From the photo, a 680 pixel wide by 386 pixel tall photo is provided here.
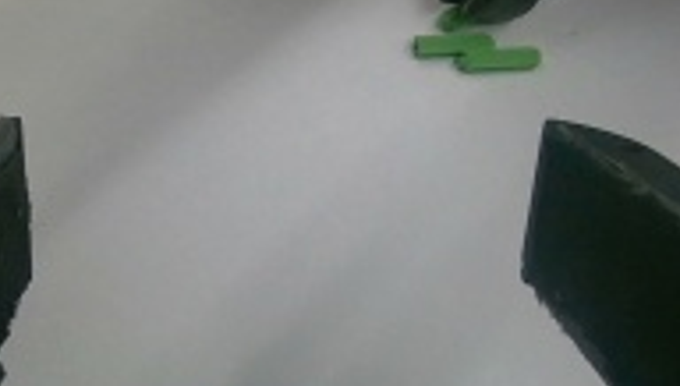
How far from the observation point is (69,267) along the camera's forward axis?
191mm

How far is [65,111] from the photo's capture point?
21.3 centimetres

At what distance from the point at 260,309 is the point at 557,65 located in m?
0.127

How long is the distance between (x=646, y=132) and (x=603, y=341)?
16.7 centimetres

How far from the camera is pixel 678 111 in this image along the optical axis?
253 mm

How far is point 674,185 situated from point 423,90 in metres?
0.155

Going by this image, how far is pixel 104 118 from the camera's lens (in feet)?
0.703

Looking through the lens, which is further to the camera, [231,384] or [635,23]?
[635,23]

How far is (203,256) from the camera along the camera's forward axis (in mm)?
199

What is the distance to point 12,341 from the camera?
179 mm

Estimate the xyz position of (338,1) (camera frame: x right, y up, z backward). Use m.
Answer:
(-0.001, 0.063, -0.253)

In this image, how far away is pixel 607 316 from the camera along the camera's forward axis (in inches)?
3.67

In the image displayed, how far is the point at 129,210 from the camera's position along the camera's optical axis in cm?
20.2

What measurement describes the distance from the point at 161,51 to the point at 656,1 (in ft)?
0.558

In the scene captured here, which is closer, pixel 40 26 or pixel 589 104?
pixel 40 26

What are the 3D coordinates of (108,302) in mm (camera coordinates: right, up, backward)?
(-58, -28, -189)

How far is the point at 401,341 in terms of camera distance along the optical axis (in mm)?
198

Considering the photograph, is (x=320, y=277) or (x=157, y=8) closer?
(x=320, y=277)

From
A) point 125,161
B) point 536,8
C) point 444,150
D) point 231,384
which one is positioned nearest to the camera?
point 231,384

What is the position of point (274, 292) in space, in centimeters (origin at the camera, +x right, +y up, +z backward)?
(-1.7, -2.5, -19.9)

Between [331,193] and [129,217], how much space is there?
0.183 ft

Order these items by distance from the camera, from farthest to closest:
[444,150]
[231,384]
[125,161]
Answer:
[444,150]
[125,161]
[231,384]

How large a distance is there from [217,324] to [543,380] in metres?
0.080
